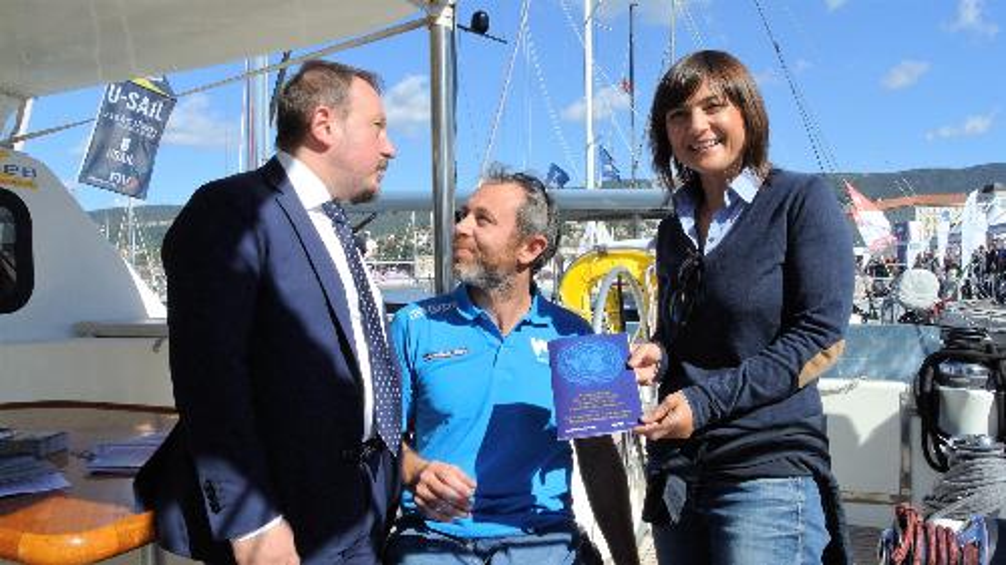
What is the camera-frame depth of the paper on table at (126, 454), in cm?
239.9
